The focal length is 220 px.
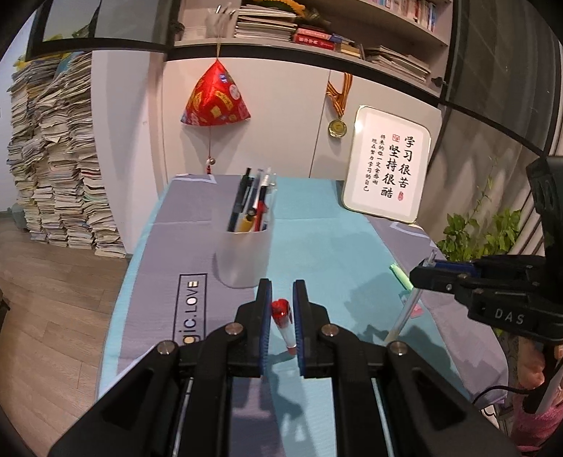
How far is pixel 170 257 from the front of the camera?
299 mm

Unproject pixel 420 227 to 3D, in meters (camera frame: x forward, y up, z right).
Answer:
(0.458, 0.002, 0.331)

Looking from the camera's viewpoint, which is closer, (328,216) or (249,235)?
(249,235)

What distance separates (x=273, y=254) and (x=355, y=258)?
0.136 meters

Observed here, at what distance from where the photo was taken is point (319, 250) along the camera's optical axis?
0.360 m

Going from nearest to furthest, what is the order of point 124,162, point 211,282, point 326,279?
point 211,282
point 326,279
point 124,162

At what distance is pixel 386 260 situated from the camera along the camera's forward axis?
0.356 m

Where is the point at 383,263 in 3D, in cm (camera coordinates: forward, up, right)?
(35.2, -5.9, 17.4)

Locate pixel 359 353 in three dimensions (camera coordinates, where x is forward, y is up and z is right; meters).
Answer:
(0.065, -0.044, 0.027)

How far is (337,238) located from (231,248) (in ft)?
0.714

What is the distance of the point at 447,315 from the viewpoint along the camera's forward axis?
26.5 centimetres

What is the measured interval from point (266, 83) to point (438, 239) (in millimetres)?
941

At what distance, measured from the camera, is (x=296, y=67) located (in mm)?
547

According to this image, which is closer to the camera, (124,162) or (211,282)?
(211,282)

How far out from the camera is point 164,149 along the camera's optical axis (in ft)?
2.130

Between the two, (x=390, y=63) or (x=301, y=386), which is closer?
(x=301, y=386)

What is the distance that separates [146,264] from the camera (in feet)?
0.919

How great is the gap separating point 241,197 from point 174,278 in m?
0.144

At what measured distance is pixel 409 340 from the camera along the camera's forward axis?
23.3cm

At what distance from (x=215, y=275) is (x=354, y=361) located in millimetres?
257

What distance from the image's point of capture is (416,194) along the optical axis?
1.462ft

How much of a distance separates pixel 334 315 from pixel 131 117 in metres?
0.733

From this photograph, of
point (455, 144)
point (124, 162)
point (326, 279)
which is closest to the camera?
point (326, 279)
